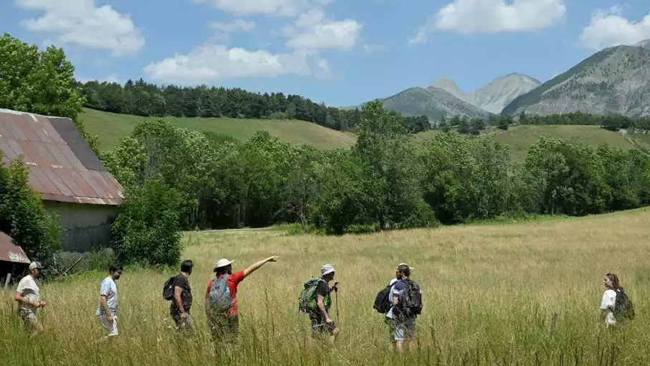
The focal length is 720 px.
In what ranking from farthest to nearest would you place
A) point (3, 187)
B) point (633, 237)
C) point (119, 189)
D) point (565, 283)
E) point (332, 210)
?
point (332, 210), point (633, 237), point (119, 189), point (3, 187), point (565, 283)

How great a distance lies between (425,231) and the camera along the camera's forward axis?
48.3 metres

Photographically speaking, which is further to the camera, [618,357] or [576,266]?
[576,266]

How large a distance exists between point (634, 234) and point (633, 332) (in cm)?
3072

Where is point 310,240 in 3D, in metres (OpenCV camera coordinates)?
(-0.88, 3.54, 44.32)

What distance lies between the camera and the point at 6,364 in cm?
618

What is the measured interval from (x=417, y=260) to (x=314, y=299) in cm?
1949

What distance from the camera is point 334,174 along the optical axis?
5695cm

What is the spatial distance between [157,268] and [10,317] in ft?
60.2

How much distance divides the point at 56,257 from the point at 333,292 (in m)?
12.1

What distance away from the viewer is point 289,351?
613 cm

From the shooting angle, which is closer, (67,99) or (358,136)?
(67,99)

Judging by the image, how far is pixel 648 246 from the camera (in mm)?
29906

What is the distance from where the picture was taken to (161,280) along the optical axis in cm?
2033

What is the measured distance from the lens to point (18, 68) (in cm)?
4307

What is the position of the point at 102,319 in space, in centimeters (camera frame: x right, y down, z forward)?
(-318, 196, 1026)

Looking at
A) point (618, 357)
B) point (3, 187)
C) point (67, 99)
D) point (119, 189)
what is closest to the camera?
point (618, 357)

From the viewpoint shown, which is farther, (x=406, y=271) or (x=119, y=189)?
(x=119, y=189)

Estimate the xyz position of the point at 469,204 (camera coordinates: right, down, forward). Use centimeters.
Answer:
(1521, 231, 7636)

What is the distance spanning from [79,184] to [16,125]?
11.9ft

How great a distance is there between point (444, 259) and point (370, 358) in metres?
22.5

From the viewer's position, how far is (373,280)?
19.1 metres

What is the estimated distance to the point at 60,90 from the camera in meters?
43.1
